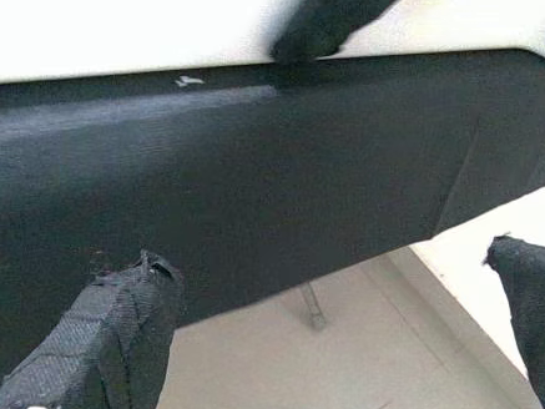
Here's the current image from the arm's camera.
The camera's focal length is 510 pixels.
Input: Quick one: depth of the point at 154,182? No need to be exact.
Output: 20 cm
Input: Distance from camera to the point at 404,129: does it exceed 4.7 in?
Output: Yes
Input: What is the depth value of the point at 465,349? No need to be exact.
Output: 102 cm
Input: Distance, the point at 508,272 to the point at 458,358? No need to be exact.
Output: 101 cm
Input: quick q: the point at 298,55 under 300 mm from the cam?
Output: Yes
